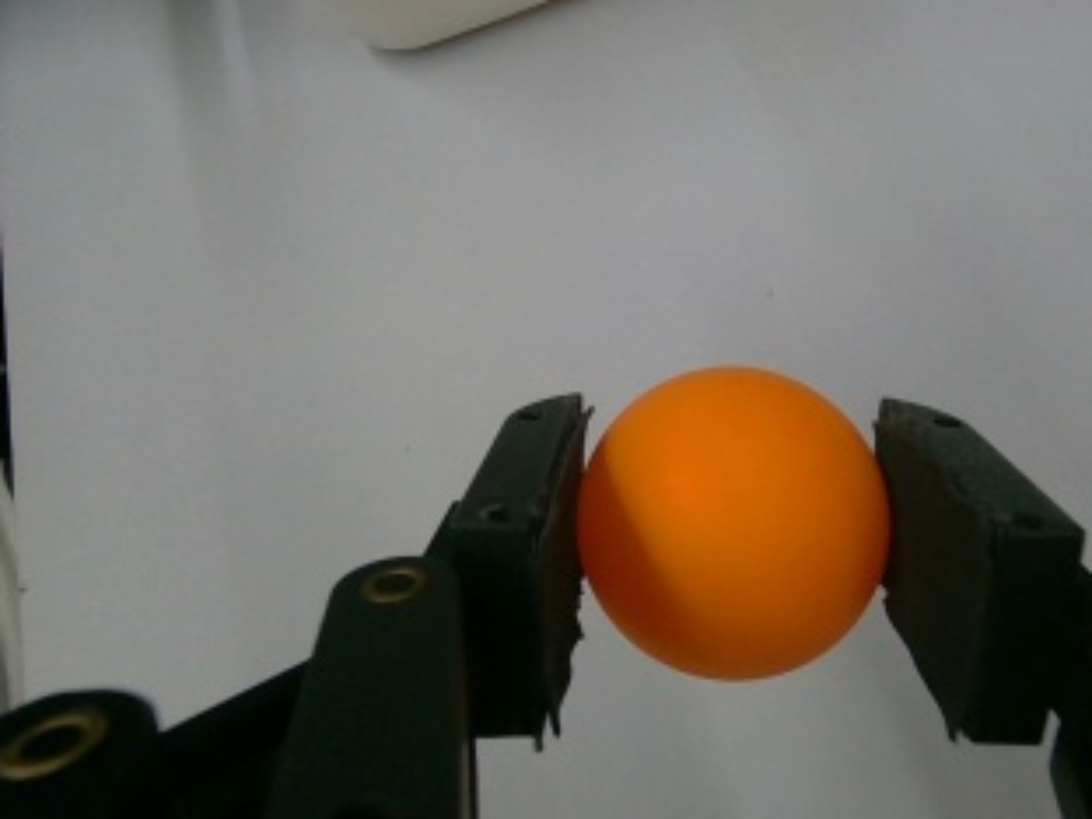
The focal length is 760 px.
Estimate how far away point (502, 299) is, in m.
0.259
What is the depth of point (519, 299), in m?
0.258
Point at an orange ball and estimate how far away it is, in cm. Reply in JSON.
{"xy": [733, 519], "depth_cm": 8.2}
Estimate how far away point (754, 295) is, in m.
0.248
